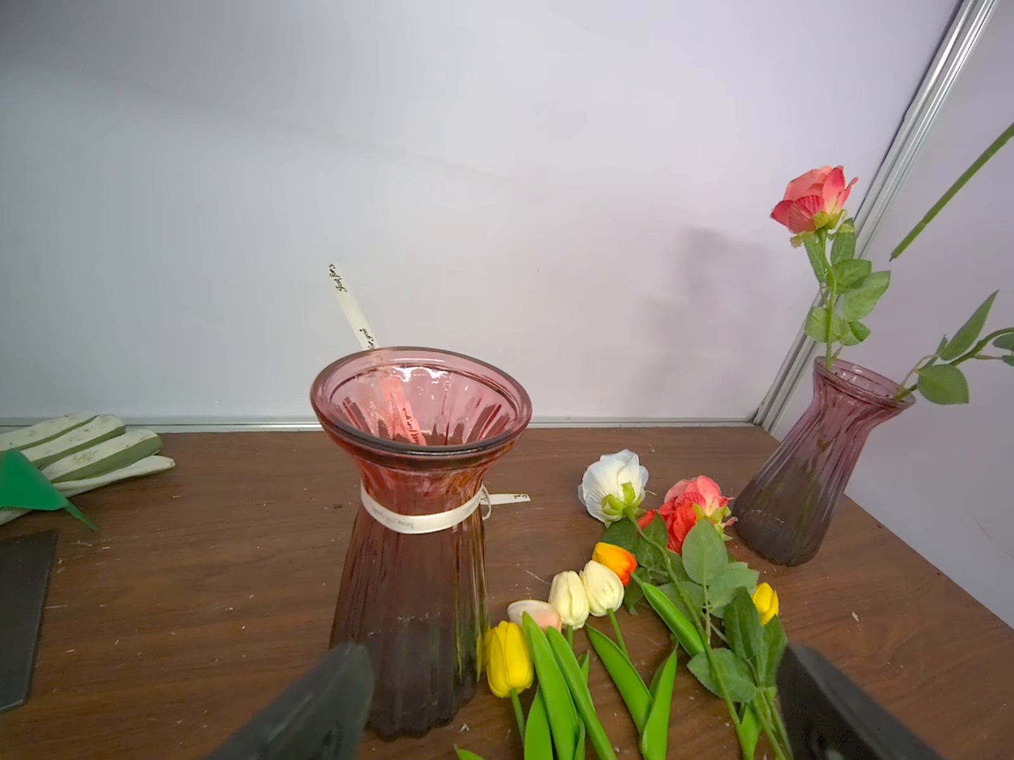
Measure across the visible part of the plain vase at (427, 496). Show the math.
True span ≈ 21.5 cm
Edge pixels: (416, 348), (445, 722)
Span in pixels = sqrt((445 - 416)^2 + (722 - 348)^2) = 375 px
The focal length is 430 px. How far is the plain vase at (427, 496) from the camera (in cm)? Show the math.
Distance = focal length * true span / span in pixels = 430 * 21.5 / 375 = 24.7 cm
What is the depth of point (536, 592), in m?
0.392
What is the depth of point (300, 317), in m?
0.476
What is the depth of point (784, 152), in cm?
58.8
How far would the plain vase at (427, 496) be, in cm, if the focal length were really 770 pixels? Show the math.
Distance = focal length * true span / span in pixels = 770 * 21.5 / 375 = 44.1 cm
